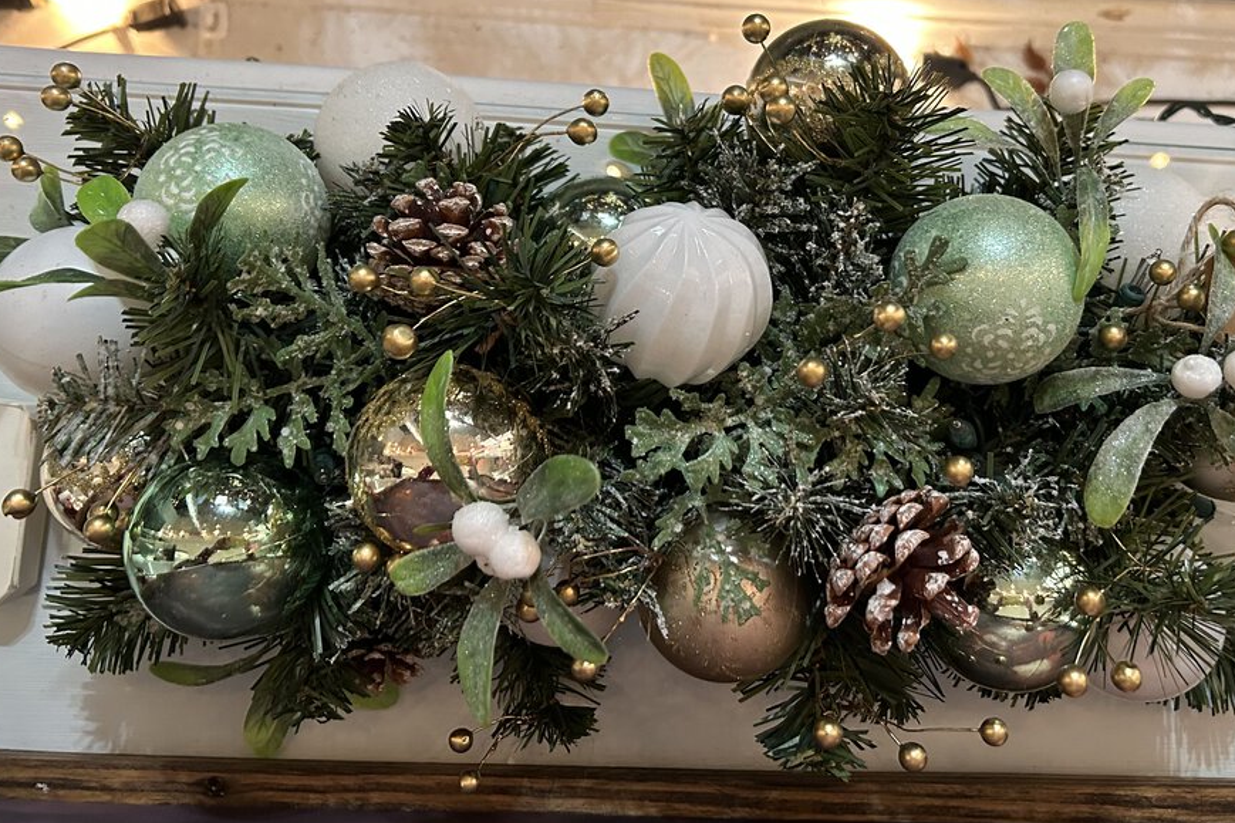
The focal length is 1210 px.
<question>Let me check the distance from the mint green glitter ornament @ [256, 202] to the matte white ball ornament @ [685, 292].
Options: 35 cm | 18 cm | 67 cm</question>
<answer>18 cm</answer>
<question>So how far away from us is the mint green glitter ornament @ [256, 202] in this picture?
Options: 48 cm | 99 cm | 24 cm</question>
<answer>48 cm</answer>
<question>camera to the matte white ball ornament @ [685, 292] distance pls
Options: 27 cm | 45 cm</question>
<answer>45 cm</answer>
<question>What's the range from the camera to the pinecone @ [904, 569]?
Options: 19 cm | 44 cm | 29 cm</question>
<answer>44 cm</answer>
